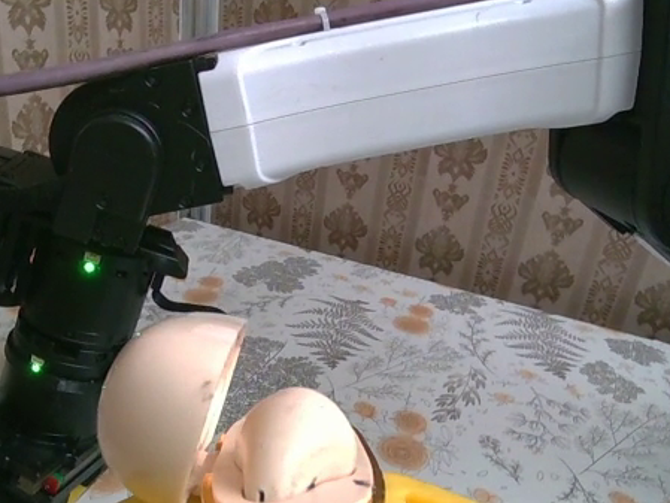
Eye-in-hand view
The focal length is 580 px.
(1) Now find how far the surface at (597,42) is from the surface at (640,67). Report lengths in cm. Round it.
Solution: 2 cm
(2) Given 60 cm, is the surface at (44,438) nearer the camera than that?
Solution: yes
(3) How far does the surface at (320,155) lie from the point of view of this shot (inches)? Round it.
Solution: 10 in
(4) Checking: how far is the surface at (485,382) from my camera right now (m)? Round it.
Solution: 0.56 m
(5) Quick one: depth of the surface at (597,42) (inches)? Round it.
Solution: 10 in
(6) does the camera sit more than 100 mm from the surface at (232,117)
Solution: yes
